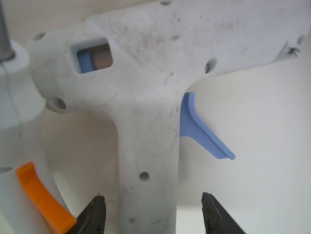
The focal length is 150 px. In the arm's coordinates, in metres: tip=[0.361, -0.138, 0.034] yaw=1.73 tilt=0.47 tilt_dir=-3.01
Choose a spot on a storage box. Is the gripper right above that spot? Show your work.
Storage box: pixel (255, 166)
Spot straight below the gripper: (149, 200)
Gap right in the image ≈ 0.074 m
Gap up in the image ≈ 0.015 m
Image right, in the arm's axes = (cos(yaw), sin(yaw)) = (cos(1.73), sin(1.73)) = (-0.159, 0.987)
Image up, in the arm's axes = (-sin(yaw), cos(yaw)) = (-0.987, -0.159)
Move = gap right * image right + gap up * image up = 0.074 * (-0.159, 0.987) + 0.015 * (-0.987, -0.159) = (-0.027, 0.071) m
Goal = tip + move = (0.361, -0.138) + (-0.027, 0.071) = (0.334, -0.067) m
Length of the move = sqrt((-0.027)^2 + 0.071^2) = 0.076 m
Lined up (within 0.02 m)? 0.076 >= 0.02, so no
